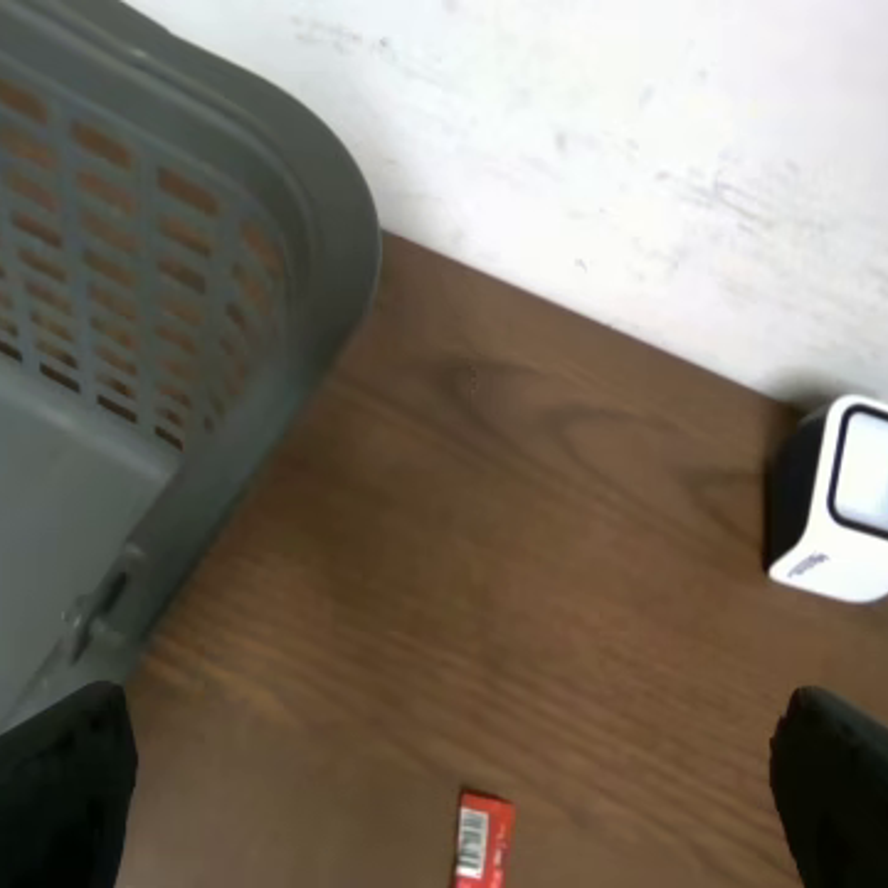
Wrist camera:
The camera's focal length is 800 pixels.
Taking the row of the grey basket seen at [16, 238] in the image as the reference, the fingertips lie below it.
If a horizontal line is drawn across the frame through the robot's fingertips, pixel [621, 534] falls above it.
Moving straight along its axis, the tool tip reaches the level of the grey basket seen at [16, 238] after 31.1 centimetres.
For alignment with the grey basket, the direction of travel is left.
